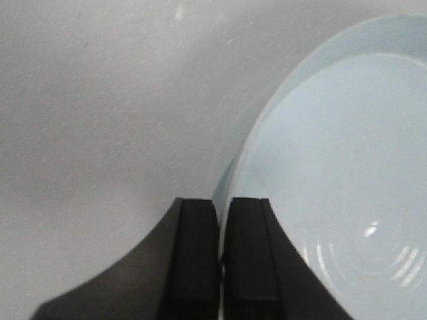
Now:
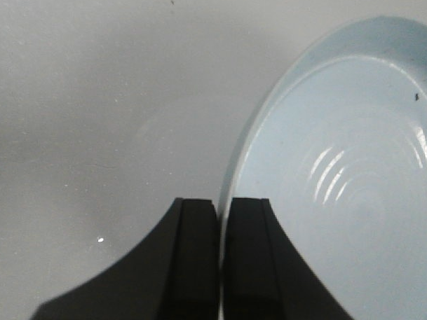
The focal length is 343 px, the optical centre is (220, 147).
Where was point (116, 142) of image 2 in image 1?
out of view
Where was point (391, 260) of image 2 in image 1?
out of view
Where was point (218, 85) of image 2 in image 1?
out of view
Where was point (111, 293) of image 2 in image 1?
on the gripper
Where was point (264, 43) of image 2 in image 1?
out of view
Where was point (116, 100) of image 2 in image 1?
out of view
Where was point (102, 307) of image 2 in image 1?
on the gripper
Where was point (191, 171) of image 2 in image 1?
out of view
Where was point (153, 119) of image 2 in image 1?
out of view
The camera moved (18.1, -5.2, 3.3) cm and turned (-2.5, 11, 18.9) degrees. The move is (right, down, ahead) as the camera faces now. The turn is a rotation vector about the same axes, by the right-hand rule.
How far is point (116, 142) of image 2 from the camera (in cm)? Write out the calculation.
Same point in image 1: out of view, so can't triangulate
Depth by eye ≈ 19.6 cm
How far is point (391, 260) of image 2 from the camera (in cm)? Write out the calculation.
Same point in image 1: out of view, so can't triangulate
Depth by eye ≈ 17.4 cm
